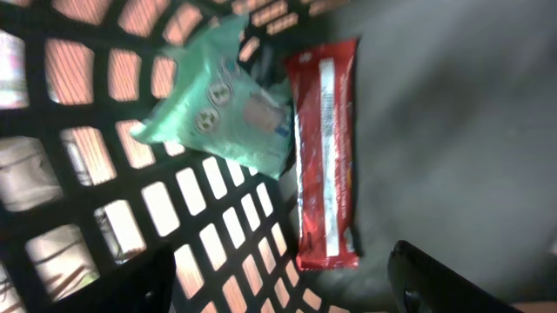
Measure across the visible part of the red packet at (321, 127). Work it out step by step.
True size ≈ 17.5 cm
Opposite edges: (321, 45), (323, 269)
Size in the image = √((323 − 321)² + (269 − 45)²) = 224 px
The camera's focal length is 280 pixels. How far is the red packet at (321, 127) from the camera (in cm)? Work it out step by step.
Depth = focal length × true size ÷ size in the image = 280 × 17.5 ÷ 224 = 21.9 cm
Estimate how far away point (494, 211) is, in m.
0.197
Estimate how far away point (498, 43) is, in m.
0.175
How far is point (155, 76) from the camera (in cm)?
13.9
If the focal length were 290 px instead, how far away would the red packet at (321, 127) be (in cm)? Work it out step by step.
Depth = focal length × true size ÷ size in the image = 290 × 17.5 ÷ 224 = 22.7 cm
